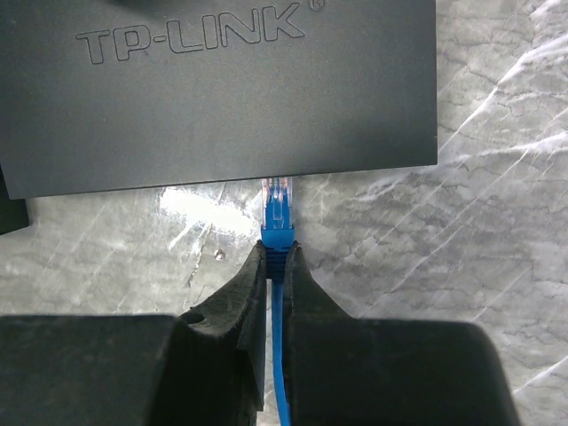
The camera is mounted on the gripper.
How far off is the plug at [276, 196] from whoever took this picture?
The depth of the plug at [276, 196] is 14 cm.
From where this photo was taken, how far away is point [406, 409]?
The depth of point [406, 409] is 3 cm.
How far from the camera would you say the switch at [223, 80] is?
The switch at [223, 80] is at a depth of 12 cm.
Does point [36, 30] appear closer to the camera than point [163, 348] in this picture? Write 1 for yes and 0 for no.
0
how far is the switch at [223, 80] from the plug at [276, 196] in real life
As the crow flies, the plug at [276, 196] to the switch at [223, 80] is 5 cm.
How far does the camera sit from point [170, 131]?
The distance between the camera and point [170, 131] comes out to 12 cm.
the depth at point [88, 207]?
From where the picture was taken, point [88, 207] is about 16 cm away.
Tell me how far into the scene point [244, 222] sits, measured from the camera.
From the lens, point [244, 222] is about 15 cm away.
